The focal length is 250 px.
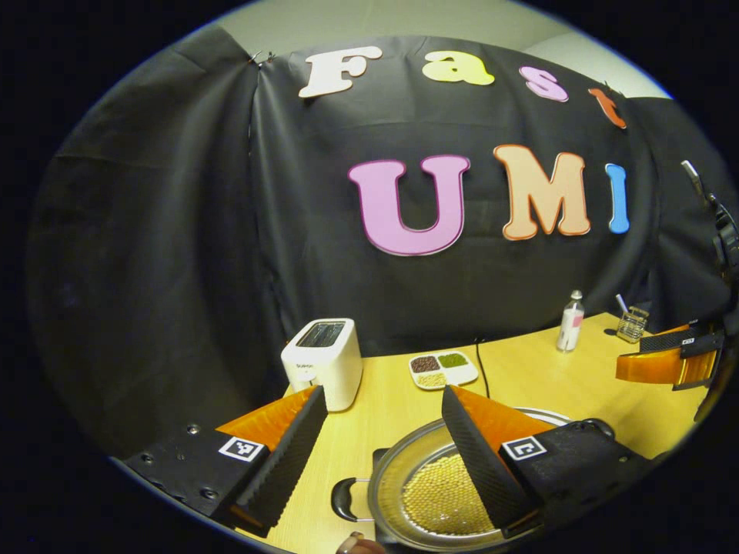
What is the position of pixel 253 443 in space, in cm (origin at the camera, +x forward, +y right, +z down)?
(6.4, -4.5, 7.0)

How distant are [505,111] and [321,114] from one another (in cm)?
53.4

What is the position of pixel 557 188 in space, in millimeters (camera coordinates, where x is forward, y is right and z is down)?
(514, 538, -301)

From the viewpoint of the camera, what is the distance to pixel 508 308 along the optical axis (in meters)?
0.64

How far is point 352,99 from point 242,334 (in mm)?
759

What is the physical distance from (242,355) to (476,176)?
2.475ft

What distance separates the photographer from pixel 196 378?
31.4 cm

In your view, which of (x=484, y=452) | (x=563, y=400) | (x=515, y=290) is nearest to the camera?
(x=484, y=452)

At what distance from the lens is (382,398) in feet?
1.55

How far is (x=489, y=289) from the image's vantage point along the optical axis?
0.64 metres

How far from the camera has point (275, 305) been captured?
0.67 m

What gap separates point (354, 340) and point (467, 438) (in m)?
0.48

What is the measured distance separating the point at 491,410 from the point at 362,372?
0.54 meters

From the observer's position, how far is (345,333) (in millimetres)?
500

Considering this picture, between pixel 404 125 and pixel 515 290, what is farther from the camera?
pixel 515 290

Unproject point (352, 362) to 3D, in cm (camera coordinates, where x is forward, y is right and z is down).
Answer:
(51.2, -3.8, 21.2)

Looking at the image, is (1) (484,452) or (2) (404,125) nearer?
(1) (484,452)

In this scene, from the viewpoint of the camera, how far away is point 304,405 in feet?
0.37

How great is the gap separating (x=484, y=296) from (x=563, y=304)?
0.31 metres

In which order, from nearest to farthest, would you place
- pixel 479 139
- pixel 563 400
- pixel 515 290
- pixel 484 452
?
1. pixel 484 452
2. pixel 563 400
3. pixel 479 139
4. pixel 515 290

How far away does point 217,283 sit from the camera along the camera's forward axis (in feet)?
1.44

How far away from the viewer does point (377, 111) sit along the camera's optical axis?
53.5 cm

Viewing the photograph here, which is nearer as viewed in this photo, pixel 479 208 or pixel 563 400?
pixel 563 400
